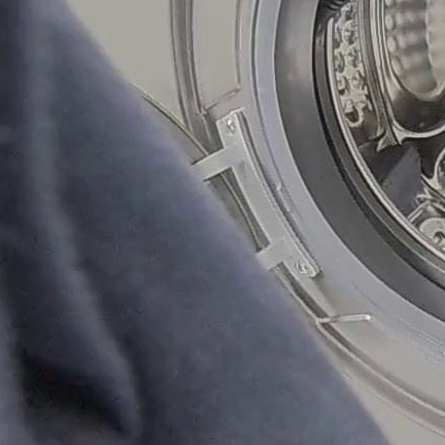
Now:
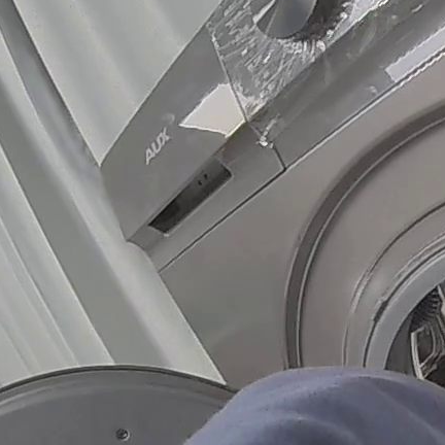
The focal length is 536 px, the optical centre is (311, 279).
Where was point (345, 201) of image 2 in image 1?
out of view
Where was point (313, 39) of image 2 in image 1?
out of view
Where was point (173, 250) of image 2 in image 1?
out of view
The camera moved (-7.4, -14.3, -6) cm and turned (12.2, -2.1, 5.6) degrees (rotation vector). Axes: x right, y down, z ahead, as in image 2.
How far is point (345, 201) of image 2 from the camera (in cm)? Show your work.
Same point in image 1: out of view, so can't triangulate
Estimated depth ~ 35.0 cm
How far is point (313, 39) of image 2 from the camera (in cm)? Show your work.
Same point in image 1: out of view, so can't triangulate
Estimated depth ~ 29.1 cm
